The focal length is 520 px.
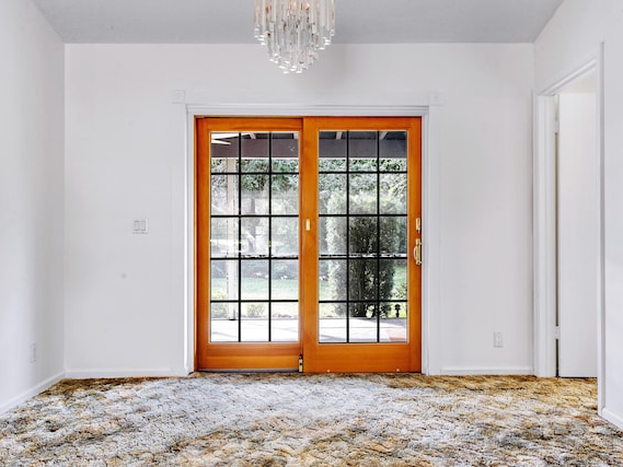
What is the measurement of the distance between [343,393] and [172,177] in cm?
194

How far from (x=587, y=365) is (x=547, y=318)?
17.3 inches

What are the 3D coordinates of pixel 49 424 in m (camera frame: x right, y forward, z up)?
(-1.41, 2.84, -1.03)

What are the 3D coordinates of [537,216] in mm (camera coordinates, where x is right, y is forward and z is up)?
(1626, 3694, 126)

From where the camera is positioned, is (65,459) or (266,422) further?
(266,422)

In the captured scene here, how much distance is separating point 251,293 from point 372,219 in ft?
3.57

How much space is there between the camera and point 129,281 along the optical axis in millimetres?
3802

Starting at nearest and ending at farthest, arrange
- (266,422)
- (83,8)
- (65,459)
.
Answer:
(65,459) → (266,422) → (83,8)

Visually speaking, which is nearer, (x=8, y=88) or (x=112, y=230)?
(x=8, y=88)

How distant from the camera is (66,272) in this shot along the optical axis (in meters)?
3.79

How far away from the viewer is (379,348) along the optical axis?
154 inches

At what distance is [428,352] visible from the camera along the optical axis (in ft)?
12.4

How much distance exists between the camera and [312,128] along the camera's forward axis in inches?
154

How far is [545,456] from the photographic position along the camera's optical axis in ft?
7.77

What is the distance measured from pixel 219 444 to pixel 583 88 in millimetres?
3282

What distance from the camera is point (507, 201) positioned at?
376 centimetres

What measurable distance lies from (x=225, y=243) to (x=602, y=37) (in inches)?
111

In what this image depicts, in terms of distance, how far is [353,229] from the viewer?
3.93 metres

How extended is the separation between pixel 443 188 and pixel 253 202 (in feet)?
4.70

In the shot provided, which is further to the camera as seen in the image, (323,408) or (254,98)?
(254,98)

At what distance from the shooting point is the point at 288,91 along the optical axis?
12.5 ft

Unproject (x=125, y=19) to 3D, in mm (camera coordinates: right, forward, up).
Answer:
(-1259, 3547, 1453)

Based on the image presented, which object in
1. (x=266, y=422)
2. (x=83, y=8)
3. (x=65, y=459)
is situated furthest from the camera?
(x=83, y=8)
